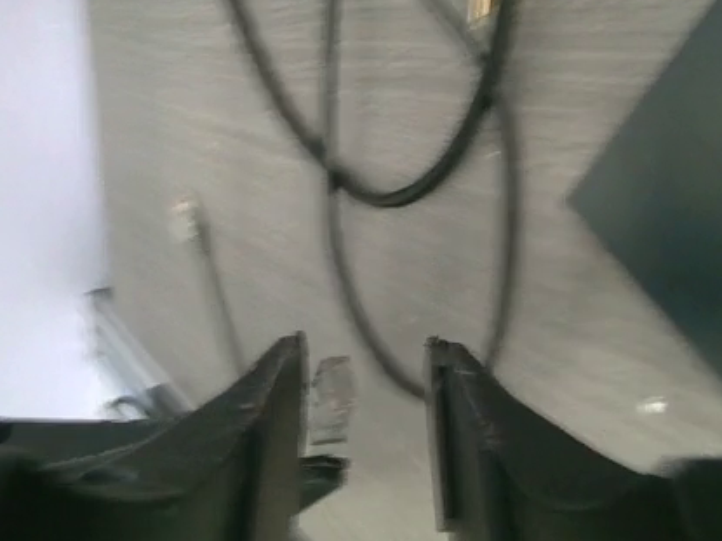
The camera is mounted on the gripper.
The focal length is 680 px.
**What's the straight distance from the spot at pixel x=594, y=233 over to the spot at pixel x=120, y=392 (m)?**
0.646 m

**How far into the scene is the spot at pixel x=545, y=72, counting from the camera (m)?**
0.207 m

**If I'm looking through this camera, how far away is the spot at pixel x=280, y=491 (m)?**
0.110 m

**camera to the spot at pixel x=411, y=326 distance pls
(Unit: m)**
0.285 m

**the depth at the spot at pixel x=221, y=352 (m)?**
0.467 m

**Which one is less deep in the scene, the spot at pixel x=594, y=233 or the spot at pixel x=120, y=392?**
the spot at pixel x=594, y=233

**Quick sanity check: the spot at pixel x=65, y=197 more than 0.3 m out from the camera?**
yes

